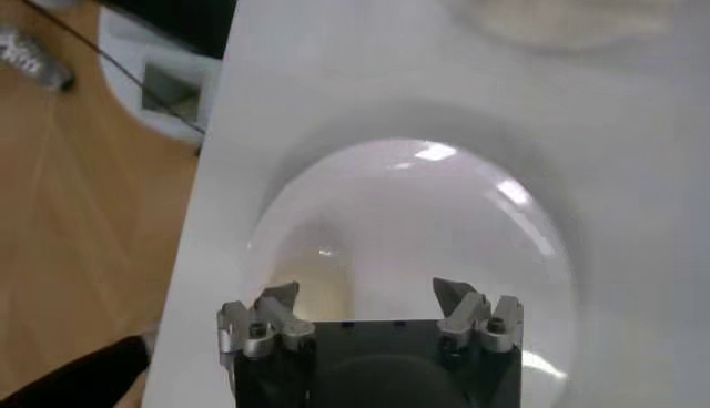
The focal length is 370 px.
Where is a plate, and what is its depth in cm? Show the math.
Pixel: (444, 222)
Opposite edges: (277, 196), (574, 309)
Size in pixels = √((574 − 277)² + (309 − 196)²) = 318 px
Physical size ≈ 30.2 cm
Depth = focal length × physical size / size in pixels = 370 × 30.2 / 318 = 35.1 cm
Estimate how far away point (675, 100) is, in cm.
34.6
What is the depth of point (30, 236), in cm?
128.1
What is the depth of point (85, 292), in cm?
126.2
